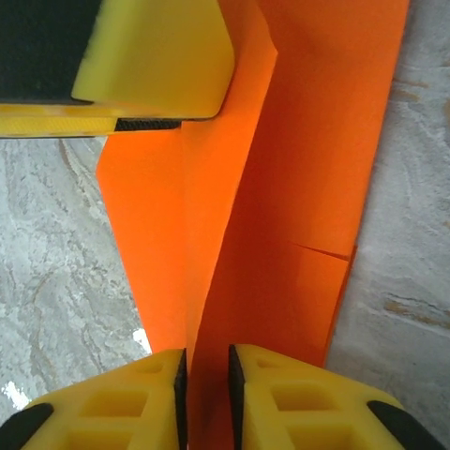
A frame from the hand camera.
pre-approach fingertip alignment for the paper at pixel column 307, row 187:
Right: 3 cm, then up: 4 cm.
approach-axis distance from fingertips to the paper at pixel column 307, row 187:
2 cm.
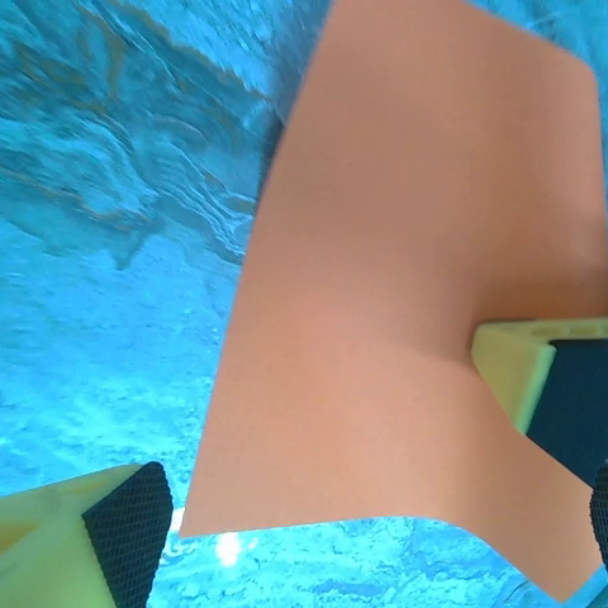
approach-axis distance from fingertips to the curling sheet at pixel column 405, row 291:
10 cm.
